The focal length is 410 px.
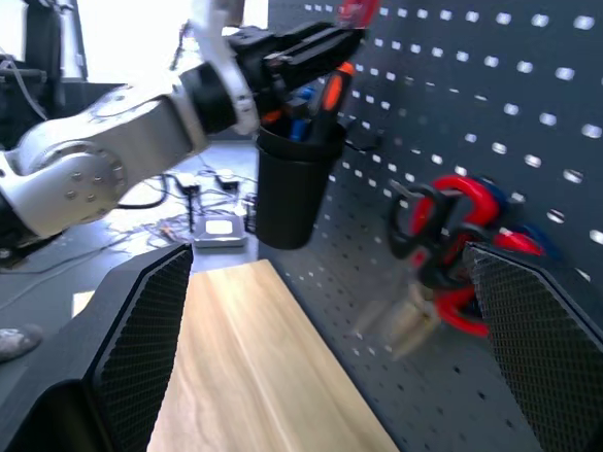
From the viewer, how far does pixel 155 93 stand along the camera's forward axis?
24.8 cm

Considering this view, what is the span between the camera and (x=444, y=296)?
0.804 ft

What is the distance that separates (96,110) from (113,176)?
0.150 feet

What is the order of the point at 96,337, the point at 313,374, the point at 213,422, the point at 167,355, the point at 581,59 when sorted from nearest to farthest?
the point at 96,337
the point at 167,355
the point at 581,59
the point at 213,422
the point at 313,374

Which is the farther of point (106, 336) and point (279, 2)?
point (279, 2)

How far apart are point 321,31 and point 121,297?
0.256 meters

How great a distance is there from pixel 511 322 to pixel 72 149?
0.761 ft

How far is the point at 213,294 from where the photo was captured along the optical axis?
58.3cm

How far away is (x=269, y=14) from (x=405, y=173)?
307 mm

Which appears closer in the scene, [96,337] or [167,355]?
[96,337]

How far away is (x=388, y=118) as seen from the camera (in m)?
0.327

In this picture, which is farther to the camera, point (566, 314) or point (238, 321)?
point (238, 321)

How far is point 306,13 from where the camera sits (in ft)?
1.370

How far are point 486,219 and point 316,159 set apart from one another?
142 mm

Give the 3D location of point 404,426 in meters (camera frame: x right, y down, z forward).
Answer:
(0.094, 0.184, 0.379)

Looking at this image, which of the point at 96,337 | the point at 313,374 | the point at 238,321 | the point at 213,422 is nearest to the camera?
the point at 96,337

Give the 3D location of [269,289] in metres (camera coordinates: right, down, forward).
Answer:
(-0.047, 0.094, 0.604)

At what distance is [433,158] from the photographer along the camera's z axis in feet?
0.942

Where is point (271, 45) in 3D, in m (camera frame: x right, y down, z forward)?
(-0.020, -0.119, 0.266)

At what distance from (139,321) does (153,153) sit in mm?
203

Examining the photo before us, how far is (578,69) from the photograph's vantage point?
0.636ft

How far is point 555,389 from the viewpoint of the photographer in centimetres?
7.4

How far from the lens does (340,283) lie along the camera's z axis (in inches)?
17.77
